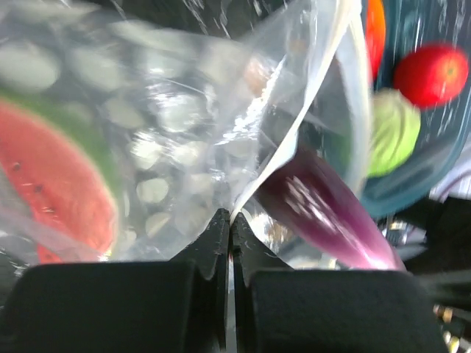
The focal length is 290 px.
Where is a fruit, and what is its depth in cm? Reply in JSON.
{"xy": [430, 76], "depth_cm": 34.6}
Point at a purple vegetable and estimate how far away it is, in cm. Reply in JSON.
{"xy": [305, 194], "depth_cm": 16.0}
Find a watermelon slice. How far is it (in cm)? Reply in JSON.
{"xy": [56, 161], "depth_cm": 20.4}
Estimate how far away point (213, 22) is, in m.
0.249
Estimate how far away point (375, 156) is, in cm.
31.6
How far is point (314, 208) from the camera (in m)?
0.161
